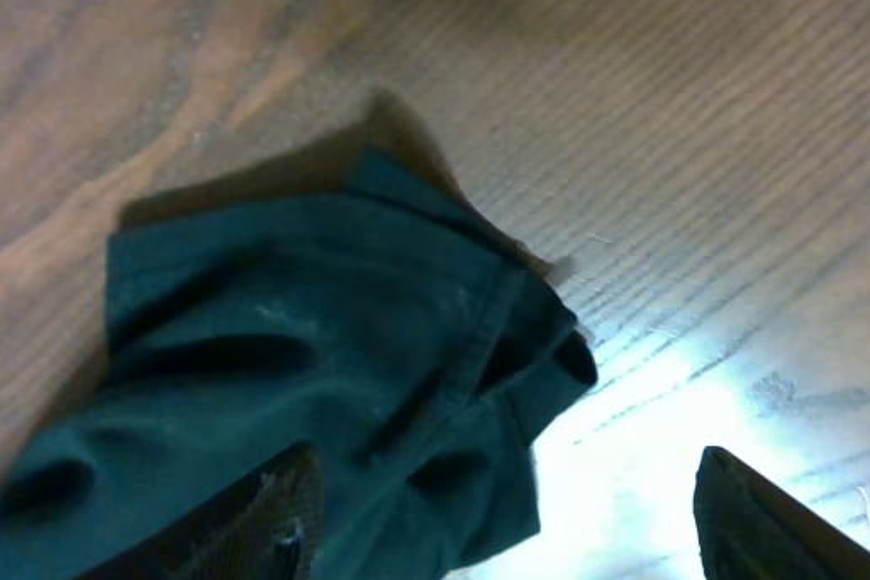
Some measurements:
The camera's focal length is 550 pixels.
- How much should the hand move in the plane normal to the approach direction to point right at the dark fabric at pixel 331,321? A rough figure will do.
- left by 6cm, down by 2cm
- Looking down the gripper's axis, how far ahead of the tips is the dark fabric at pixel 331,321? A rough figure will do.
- 10cm
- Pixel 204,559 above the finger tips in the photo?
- no
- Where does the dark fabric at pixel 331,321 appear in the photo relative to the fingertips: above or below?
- above
